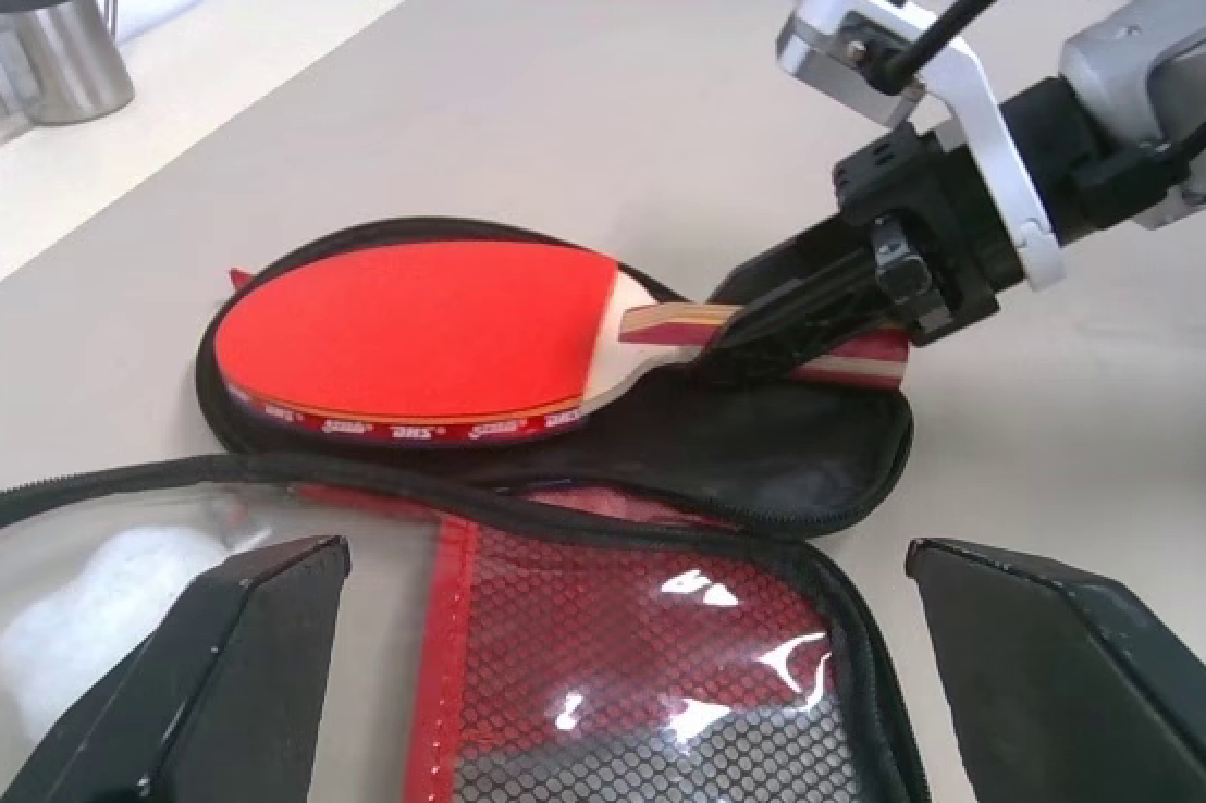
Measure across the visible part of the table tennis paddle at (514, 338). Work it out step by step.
Physical span ~ 18.2 cm
Edge pixels: (216, 352), (714, 330)
Span in the image = sqrt((714 - 216)**2 + (352 - 330)**2) = 498 px
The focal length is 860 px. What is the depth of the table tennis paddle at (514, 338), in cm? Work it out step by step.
Depth = focal length * physical span / span in the image = 860 * 18.2 / 498 = 31.4 cm
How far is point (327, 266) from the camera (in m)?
0.361
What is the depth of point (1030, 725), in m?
0.078
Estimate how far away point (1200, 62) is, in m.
0.215
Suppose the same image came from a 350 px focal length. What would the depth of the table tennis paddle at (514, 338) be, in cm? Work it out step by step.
Depth = focal length * physical span / span in the image = 350 * 18.2 / 498 = 12.8 cm
